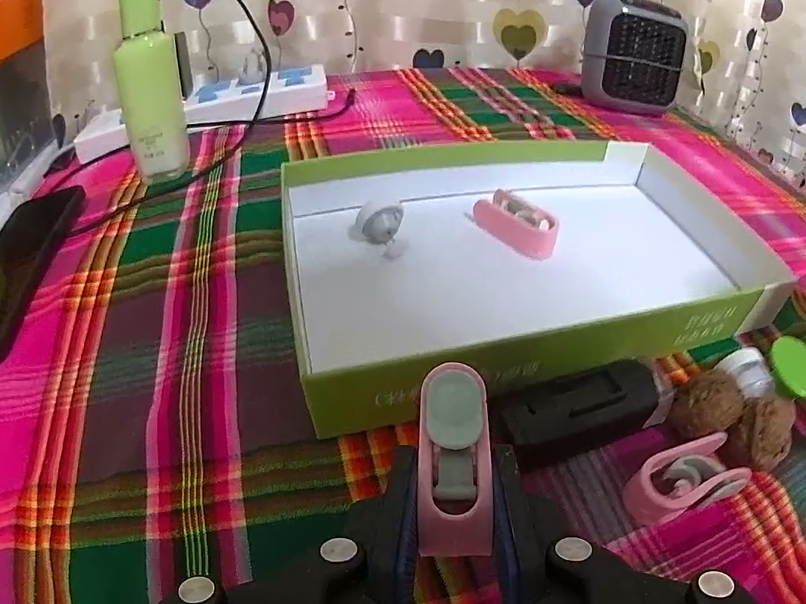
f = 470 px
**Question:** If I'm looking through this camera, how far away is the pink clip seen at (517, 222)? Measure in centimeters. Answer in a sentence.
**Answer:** In camera coordinates, the pink clip seen at (517, 222) has a depth of 23.0 centimeters.

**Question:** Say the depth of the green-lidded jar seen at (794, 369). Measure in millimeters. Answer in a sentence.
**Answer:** The distance between the lens and the green-lidded jar seen at (794, 369) is 159 millimeters.

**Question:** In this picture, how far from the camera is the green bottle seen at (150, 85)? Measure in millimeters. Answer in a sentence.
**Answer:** From where the picture was taken, the green bottle seen at (150, 85) is about 228 millimeters away.

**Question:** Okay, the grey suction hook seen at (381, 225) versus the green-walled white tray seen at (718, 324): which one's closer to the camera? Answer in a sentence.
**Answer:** The nearer to the camera, of the grey suction hook seen at (381, 225) and the green-walled white tray seen at (718, 324), is the green-walled white tray.

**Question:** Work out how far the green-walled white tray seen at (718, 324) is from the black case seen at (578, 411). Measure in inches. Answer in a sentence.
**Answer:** The Euclidean distance from the green-walled white tray seen at (718, 324) to the black case seen at (578, 411) measures 3.8 inches.

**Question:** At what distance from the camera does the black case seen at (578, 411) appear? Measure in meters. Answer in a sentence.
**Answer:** The black case seen at (578, 411) appears at a camera distance of 0.150 meters.

